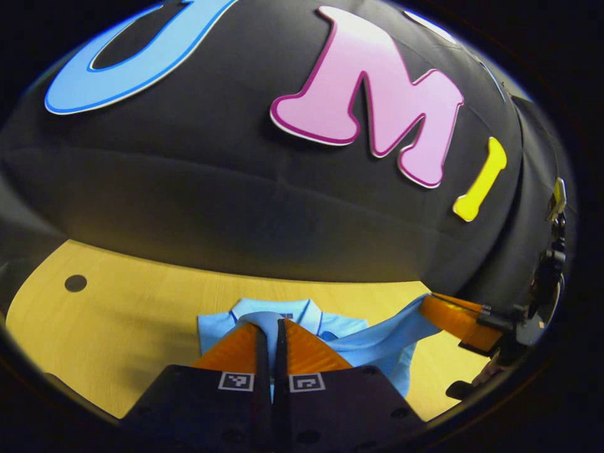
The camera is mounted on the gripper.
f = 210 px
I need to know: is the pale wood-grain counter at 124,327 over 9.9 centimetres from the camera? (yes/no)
yes

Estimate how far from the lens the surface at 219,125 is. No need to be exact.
19 centimetres

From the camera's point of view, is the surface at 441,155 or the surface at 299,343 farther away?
the surface at 441,155

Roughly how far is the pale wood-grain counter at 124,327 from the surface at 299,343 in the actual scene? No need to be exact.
29 centimetres

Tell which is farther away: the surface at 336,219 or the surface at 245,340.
the surface at 336,219

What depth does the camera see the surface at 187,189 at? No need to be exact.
23 centimetres

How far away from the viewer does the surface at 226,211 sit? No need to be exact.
27 centimetres

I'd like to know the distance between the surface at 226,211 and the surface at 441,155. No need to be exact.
40 centimetres

